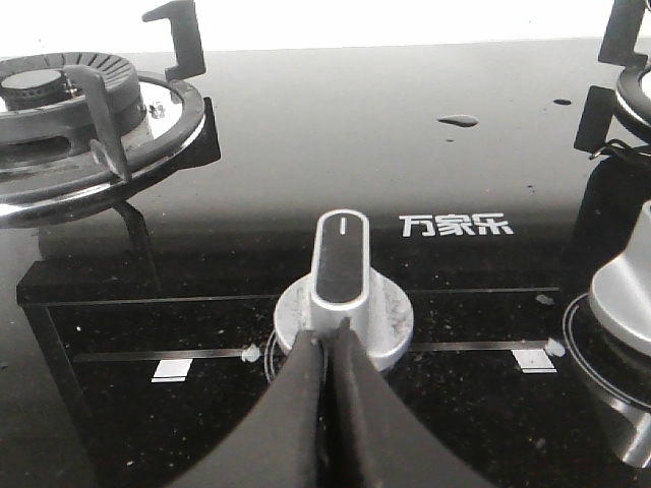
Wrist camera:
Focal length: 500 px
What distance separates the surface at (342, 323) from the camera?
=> 13 centimetres
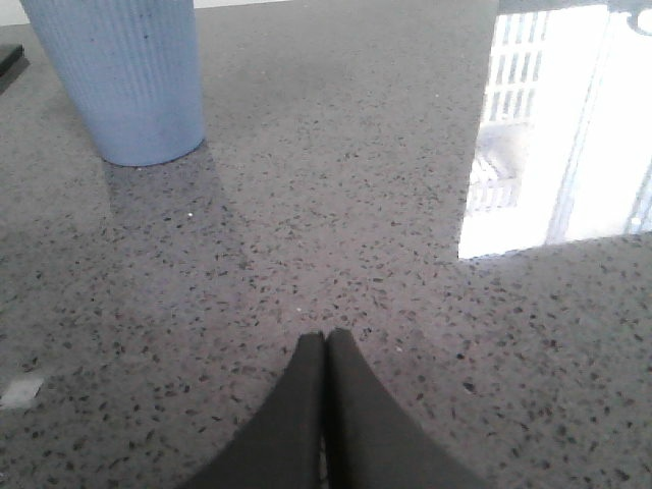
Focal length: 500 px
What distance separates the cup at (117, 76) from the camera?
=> 23 centimetres
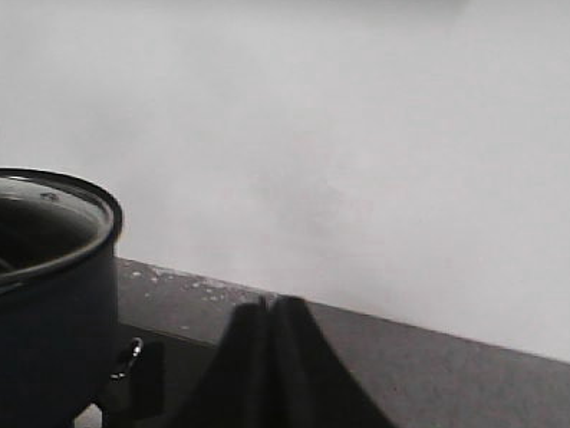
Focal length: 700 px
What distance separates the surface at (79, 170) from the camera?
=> 64 centimetres
